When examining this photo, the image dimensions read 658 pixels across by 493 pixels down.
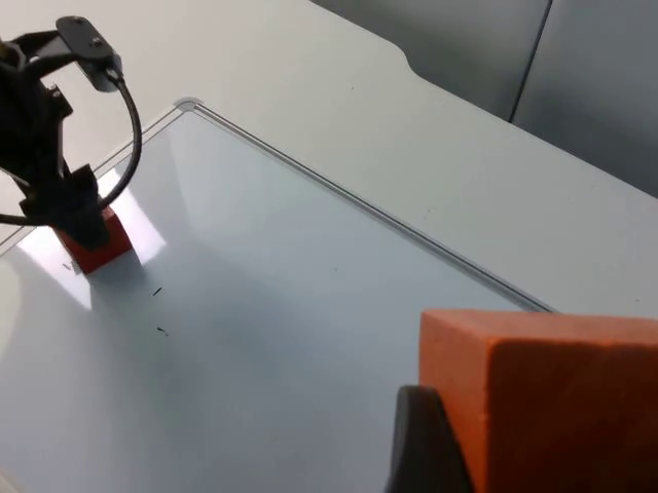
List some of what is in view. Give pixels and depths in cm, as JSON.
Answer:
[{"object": "orange cube", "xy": [545, 395], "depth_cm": 8.8}]

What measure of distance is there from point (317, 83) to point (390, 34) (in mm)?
161

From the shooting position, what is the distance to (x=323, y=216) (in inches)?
24.09

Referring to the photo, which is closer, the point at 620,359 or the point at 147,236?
the point at 620,359

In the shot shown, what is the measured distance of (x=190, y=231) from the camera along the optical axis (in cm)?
59.9

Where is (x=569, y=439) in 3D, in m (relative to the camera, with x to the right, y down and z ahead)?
(0.033, 0.024, 0.088)

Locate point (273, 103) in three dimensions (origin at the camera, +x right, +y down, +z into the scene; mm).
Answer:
(-61, -182, 705)

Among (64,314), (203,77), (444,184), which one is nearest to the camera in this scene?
(64,314)

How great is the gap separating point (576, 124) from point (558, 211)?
0.491ft

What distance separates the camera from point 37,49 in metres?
0.43

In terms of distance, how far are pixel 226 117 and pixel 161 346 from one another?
281 mm

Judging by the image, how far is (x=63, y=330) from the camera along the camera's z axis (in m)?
0.54

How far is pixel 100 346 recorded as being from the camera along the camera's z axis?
53.1 cm

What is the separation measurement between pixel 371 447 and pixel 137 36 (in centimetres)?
56.6

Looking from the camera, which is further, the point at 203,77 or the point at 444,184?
the point at 203,77

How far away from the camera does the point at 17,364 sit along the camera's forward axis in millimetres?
522

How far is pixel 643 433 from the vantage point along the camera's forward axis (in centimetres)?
8.8

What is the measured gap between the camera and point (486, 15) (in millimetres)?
702
